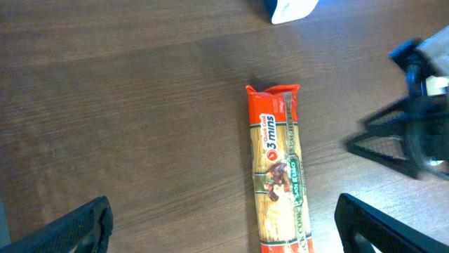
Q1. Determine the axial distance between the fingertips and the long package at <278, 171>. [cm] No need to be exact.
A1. about 22 centimeters

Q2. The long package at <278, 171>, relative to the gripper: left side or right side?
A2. right

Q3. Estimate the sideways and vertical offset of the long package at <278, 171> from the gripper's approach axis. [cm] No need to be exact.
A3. right by 8 centimeters and down by 14 centimeters

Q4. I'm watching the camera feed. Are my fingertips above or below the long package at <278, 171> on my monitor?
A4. below

